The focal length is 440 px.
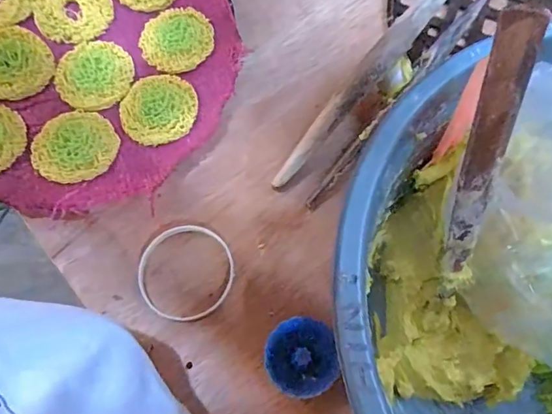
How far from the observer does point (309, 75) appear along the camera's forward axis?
503mm

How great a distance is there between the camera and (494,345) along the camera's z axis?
1.205 feet

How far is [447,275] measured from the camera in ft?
1.153

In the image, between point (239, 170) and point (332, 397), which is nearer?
point (332, 397)

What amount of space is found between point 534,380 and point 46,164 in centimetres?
51.3

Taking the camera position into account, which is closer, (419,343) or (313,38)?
(419,343)

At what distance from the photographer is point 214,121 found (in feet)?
1.557

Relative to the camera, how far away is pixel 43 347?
0.895 ft

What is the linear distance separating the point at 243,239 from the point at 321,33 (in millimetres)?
259

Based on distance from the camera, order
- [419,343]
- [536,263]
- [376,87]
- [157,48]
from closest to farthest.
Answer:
[536,263]
[419,343]
[376,87]
[157,48]

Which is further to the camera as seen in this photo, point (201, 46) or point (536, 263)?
point (201, 46)

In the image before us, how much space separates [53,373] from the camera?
26.6 centimetres

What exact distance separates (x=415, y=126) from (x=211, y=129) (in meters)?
0.226

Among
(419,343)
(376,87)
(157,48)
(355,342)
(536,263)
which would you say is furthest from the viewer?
(157,48)

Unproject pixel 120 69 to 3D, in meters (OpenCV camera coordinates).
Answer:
(-0.166, -0.147, 0.485)

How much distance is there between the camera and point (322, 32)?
1.695ft

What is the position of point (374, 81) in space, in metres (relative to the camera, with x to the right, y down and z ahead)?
(0.097, -0.124, 0.433)

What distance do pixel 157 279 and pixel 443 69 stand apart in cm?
30.9

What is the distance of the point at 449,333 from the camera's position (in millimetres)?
392

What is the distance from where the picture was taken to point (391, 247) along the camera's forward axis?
43.9 centimetres

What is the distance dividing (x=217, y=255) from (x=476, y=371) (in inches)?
10.14

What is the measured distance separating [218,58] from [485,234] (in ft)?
1.071

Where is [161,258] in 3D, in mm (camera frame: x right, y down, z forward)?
(-110, 51, 433)
